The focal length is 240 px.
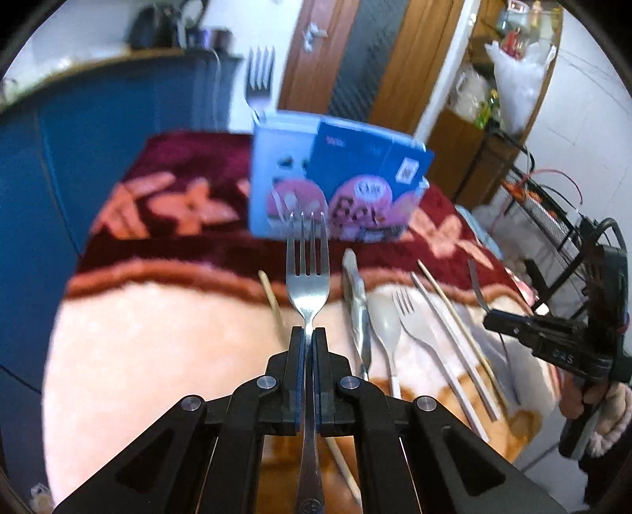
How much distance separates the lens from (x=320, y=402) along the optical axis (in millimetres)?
72

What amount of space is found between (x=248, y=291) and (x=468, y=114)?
4.387 feet

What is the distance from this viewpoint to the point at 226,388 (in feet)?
0.44

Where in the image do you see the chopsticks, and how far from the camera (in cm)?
(454, 312), 21.8 cm

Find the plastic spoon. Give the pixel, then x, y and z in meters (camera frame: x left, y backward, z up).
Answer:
[385,324], at (-0.059, -0.185, -0.042)

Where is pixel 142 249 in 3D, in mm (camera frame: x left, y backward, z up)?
(153, -184, 19)

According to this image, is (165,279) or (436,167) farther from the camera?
(436,167)

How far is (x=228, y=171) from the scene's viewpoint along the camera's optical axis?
0.30 meters

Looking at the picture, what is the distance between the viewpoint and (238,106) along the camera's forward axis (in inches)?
47.46

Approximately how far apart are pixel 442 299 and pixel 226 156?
0.35 meters

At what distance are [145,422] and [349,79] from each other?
1.54 meters

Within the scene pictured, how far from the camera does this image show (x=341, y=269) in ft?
0.73

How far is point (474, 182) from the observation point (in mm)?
666

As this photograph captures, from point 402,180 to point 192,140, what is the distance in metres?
0.37

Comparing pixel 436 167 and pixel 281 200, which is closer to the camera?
pixel 281 200

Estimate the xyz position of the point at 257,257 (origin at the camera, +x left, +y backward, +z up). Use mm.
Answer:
(47, -209, 11)

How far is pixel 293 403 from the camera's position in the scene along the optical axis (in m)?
0.07

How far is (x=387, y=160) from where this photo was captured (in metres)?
0.19

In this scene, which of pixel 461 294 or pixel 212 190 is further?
pixel 212 190
